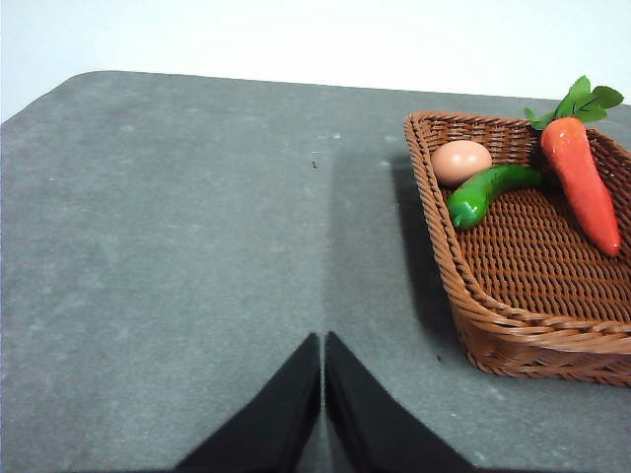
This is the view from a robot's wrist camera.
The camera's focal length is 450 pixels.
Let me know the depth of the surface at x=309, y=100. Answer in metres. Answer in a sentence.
The distance between the lens and the surface at x=309, y=100 is 0.633 metres.
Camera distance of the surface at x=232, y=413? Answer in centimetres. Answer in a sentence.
From the lens, the surface at x=232, y=413 is about 22.9 centimetres away.
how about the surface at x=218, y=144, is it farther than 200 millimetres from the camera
yes
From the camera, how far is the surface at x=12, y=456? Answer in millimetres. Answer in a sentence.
The camera sees the surface at x=12, y=456 at a depth of 202 millimetres.
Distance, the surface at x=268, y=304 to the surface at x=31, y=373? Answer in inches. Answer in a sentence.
Taking depth into account, the surface at x=268, y=304 and the surface at x=31, y=373 are 5.3 inches apart.
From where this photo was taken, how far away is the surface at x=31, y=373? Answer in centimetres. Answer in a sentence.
The surface at x=31, y=373 sits 23.9 centimetres from the camera.
